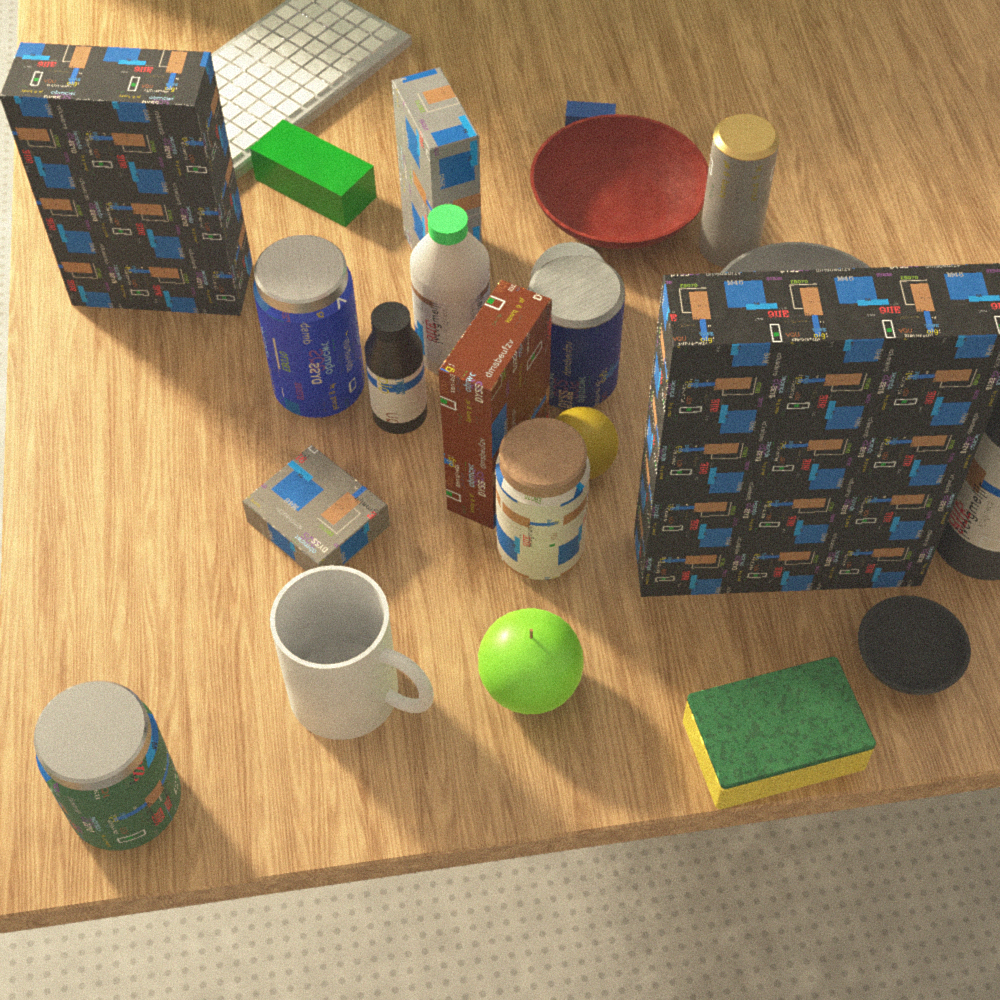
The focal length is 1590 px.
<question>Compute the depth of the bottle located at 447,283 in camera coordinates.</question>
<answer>The camera is 121.4 centimeters from the bottle located at 447,283.</answer>
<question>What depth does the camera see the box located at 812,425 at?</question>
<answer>The camera is 101.4 centimeters from the box located at 812,425.</answer>
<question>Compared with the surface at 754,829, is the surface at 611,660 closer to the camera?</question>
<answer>yes</answer>
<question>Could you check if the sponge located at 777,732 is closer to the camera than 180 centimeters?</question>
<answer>yes</answer>
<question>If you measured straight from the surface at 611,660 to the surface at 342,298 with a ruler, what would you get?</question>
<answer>It comes to 33.5 centimeters.</answer>
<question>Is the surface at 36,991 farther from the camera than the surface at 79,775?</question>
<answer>yes</answer>
